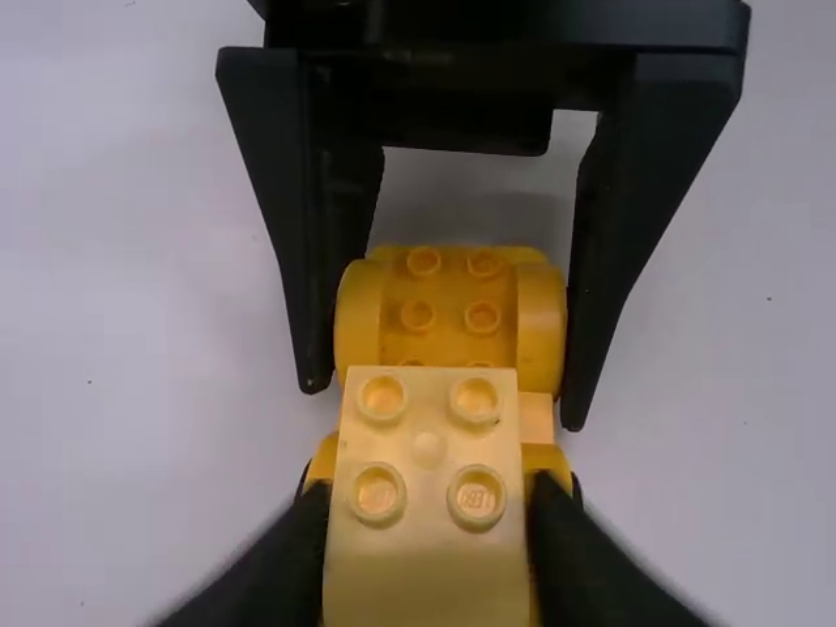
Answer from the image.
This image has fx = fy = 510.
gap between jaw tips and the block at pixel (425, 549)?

0.011 meters

